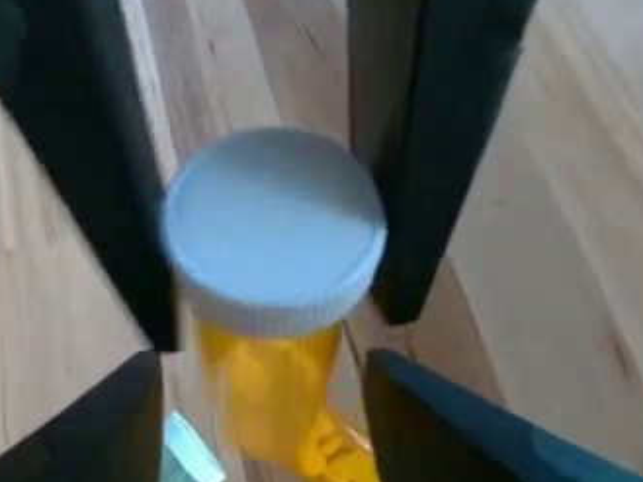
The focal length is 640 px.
[request] How far from the camera would you say point [42, 481] is? Report lengths in cm. Round it. Just the number.
[reply] 6
[request] Compare the depth of point [421, 129] and point [32, 205]; which is closer to the camera?
[reply] point [421, 129]
[request] Check if point [497, 26] is closer to camera than point [542, 102]. Answer yes or no.
[reply] Yes.
[request] When you look at this photo, can you tell me which of the two, point [149, 395] or point [528, 270], is positioned farther away from the camera that took it?
[reply] point [528, 270]
